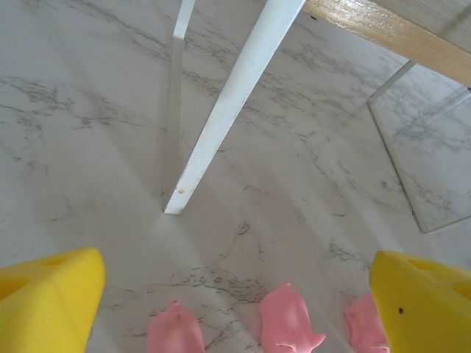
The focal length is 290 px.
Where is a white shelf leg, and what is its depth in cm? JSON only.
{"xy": [278, 14], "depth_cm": 8.9}
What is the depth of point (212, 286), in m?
0.19
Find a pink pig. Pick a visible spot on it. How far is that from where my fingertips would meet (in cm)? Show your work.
Where the fingertips would meet: pixel (237, 265), depth ≈ 9.5 cm
Pink pig: pixel (287, 334), depth ≈ 16.7 cm
Ahead = object depth - fingertip depth = 16.7 - 9.5 = 7.2 cm
Right of the fingertips ≈ 3.0 cm
Down from the fingertips ≈ 6.3 cm
Straight-line distance = sqrt(ahead^2 + right^2 + down^2) = sqrt(7.2^2 + 3.0^2 + 6.3^2) = 10.0 cm
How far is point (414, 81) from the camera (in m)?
0.55
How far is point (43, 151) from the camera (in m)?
0.19
